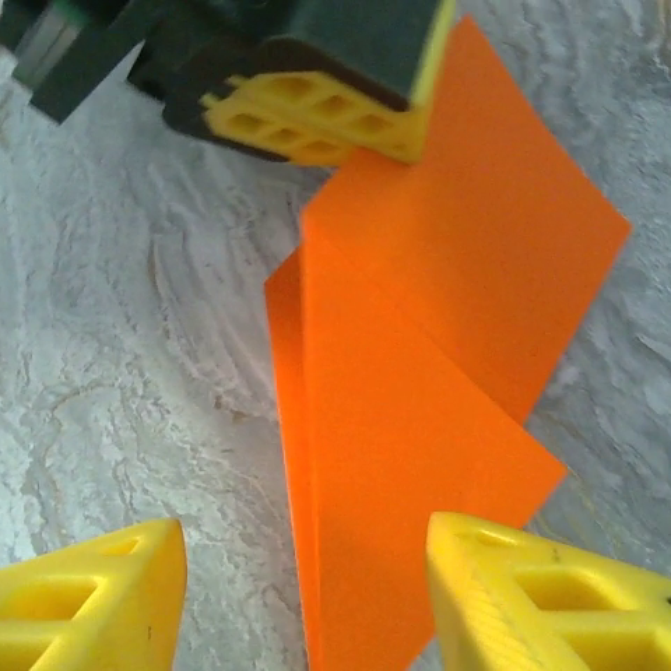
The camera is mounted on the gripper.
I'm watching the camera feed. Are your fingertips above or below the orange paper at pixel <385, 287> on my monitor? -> Below
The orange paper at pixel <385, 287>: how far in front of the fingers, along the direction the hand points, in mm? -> 68 mm
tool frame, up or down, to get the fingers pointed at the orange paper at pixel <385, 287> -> Up
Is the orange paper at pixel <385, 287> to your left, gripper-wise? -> No
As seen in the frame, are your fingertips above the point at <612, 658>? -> Yes
